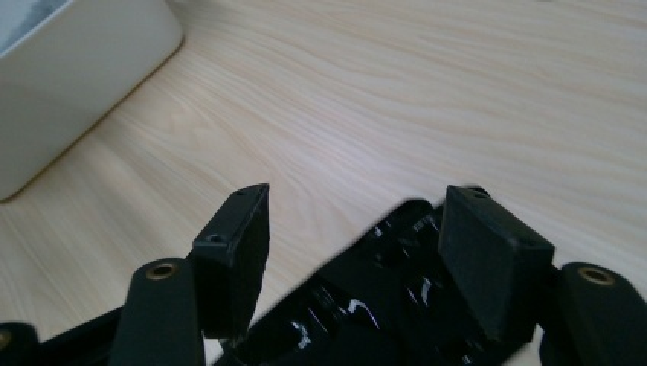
Prompt: Depth of the spot at pixel <388, 156> from the viewer? A rough figure will do. Tell me briefly.
Response: Roughly 234mm from the viewpoint.

Prompt: Tell me how far into the scene the spot at pixel <626, 284> sits, measured from the camera. A rough figure will do. Tell me briefly.
Response: Depth: 63mm.

Prompt: Range to the spot at pixel <435, 131>? A rough figure will do. Tell me briefly.
Response: 233mm from the camera.

